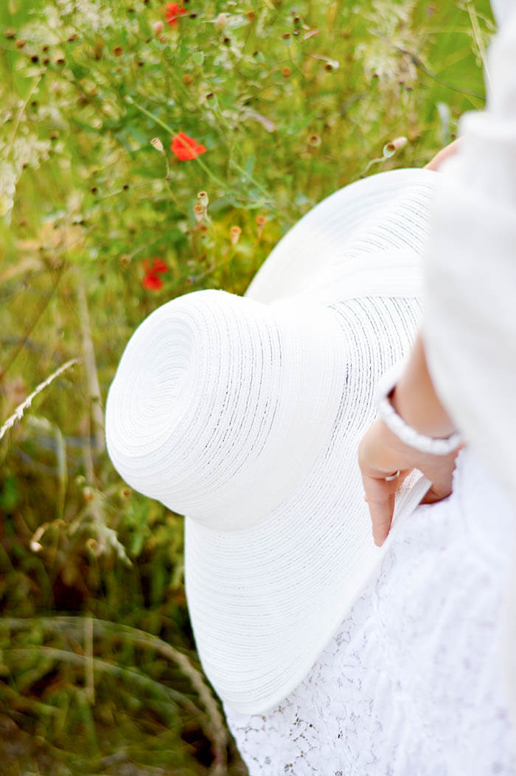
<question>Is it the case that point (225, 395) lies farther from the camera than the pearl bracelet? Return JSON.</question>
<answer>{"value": true}</answer>
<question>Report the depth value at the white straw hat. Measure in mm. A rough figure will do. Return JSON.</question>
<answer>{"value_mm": 855}</answer>
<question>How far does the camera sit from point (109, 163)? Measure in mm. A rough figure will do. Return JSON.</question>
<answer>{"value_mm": 1171}</answer>
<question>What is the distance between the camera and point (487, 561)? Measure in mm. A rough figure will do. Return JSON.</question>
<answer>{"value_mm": 664}</answer>
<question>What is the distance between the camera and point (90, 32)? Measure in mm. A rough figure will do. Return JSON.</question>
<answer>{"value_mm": 1065}</answer>
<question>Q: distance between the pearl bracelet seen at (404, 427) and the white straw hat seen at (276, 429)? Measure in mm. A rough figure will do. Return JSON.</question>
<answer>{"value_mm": 195}</answer>
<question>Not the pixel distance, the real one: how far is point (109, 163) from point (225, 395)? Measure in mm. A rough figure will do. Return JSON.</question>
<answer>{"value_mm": 439}</answer>
